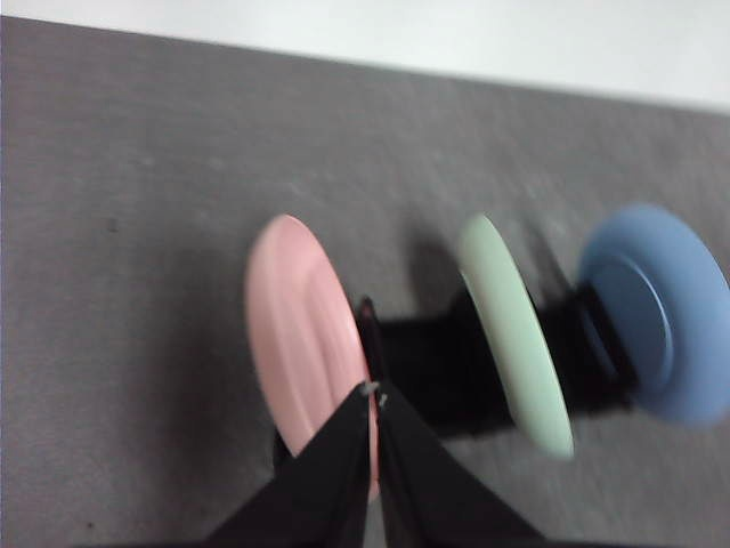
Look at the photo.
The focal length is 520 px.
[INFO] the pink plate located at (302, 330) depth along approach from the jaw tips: 25.8 cm
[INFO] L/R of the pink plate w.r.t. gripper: left
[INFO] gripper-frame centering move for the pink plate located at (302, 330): 5.6 cm left and 11.1 cm down
